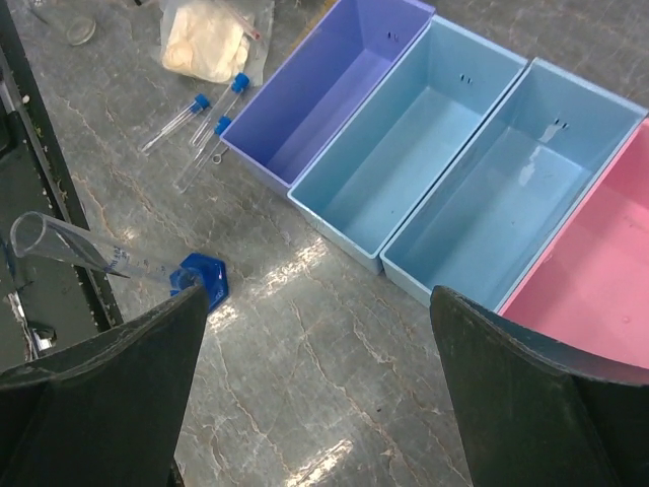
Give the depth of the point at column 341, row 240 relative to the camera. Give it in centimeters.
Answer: I'd say 28 cm.
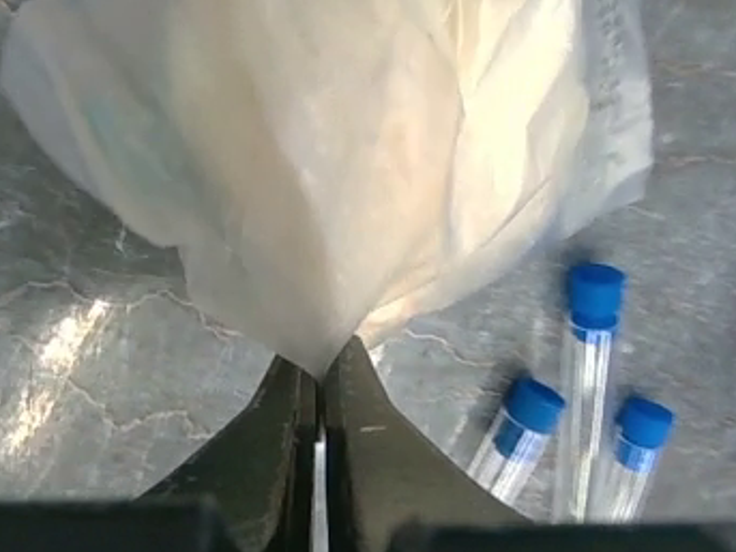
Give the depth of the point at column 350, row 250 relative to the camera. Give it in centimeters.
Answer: I'd say 13 cm.
